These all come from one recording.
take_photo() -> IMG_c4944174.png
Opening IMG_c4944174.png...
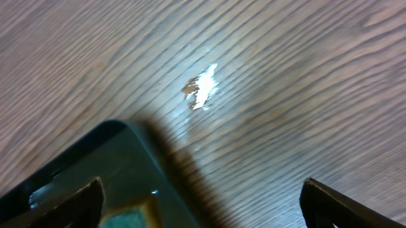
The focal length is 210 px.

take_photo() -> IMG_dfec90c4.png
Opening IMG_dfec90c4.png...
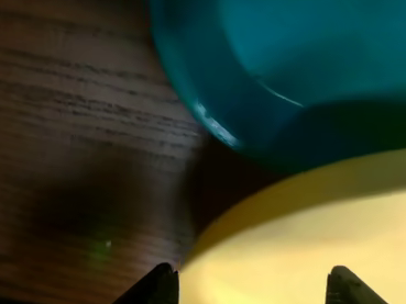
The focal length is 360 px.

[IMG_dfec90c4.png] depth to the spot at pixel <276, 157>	0.116 m
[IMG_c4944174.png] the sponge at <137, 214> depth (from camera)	0.191 m
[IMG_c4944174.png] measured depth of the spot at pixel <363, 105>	0.182 m
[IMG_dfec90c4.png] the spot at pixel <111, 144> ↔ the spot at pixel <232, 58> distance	0.052 m
